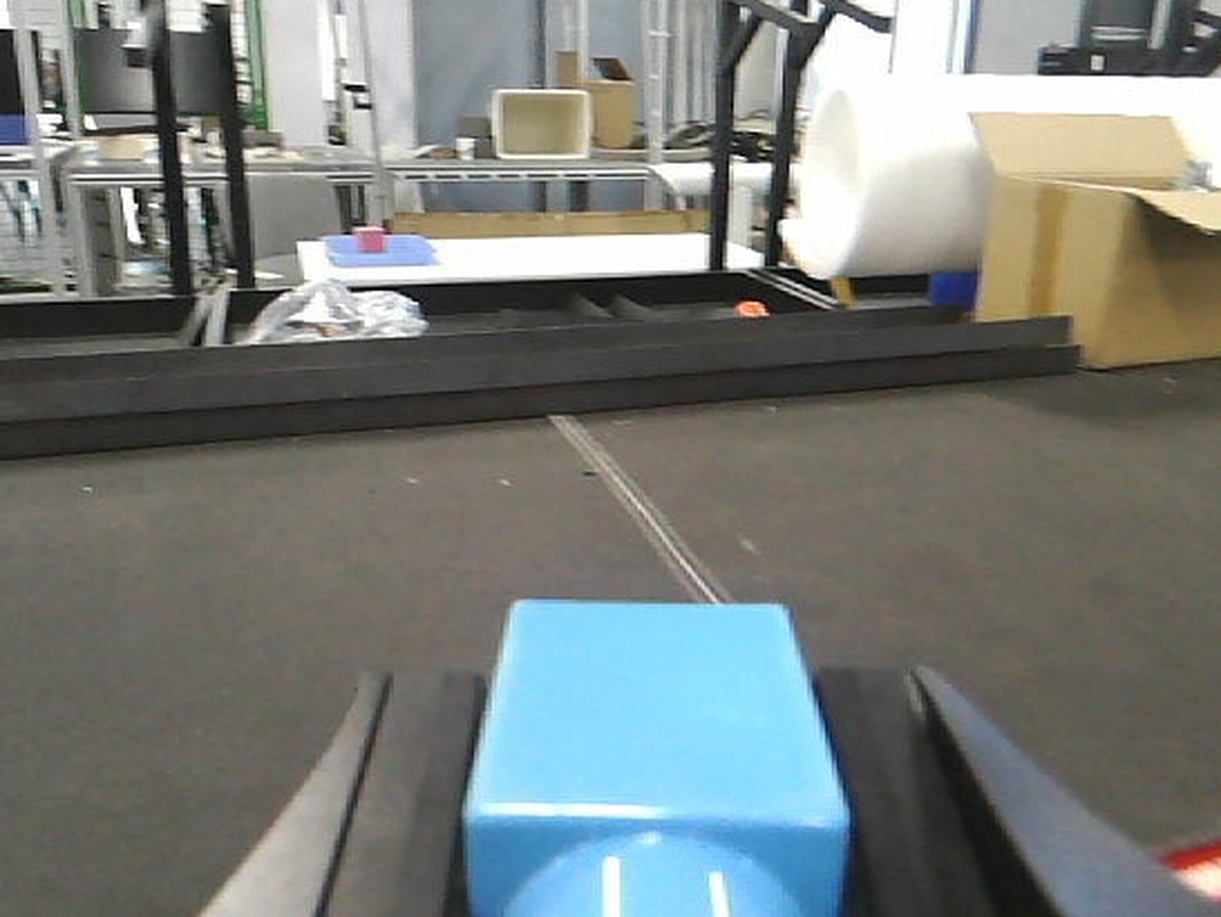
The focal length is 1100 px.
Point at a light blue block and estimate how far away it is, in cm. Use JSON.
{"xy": [658, 734], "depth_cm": 9.4}
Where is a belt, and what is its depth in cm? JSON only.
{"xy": [197, 575], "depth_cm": 87.2}
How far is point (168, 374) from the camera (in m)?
1.17
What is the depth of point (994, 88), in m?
1.68
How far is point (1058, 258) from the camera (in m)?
1.42
